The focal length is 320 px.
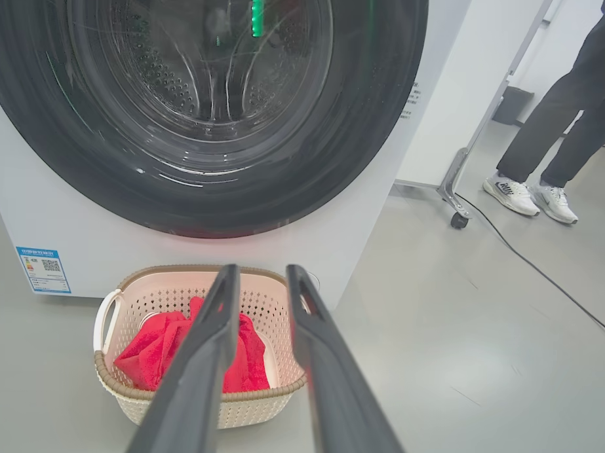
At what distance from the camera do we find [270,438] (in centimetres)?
48.6

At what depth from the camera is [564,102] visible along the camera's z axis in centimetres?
139.6

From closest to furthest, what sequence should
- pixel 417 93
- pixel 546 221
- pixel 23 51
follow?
pixel 23 51, pixel 417 93, pixel 546 221

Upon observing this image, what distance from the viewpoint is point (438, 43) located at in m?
0.41

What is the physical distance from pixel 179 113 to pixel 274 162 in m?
0.15

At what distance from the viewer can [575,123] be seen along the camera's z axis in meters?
1.50

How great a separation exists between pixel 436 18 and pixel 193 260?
47.3 cm

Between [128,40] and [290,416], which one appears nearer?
[128,40]

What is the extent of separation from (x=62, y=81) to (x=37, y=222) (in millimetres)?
235

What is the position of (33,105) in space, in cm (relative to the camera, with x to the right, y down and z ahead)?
(-32.6, -14.9, 34.4)

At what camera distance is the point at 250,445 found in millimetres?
464

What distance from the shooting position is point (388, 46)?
368mm

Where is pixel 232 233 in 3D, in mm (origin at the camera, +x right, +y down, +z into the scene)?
(-107, 11, 478)

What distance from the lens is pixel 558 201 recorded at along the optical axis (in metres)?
1.62

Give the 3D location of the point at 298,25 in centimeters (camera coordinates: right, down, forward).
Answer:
(-0.5, -23.7, 38.3)

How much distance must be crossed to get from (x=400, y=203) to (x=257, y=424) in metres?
1.00

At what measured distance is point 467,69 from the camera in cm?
106.6

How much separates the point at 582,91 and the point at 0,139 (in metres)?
1.82

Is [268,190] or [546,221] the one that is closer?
[268,190]

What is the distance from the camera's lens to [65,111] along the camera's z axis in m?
0.36

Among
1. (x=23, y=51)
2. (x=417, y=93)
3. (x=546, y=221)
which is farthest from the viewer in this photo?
(x=546, y=221)

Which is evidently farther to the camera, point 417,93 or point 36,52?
point 417,93

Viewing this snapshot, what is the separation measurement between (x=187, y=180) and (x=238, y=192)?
77 millimetres
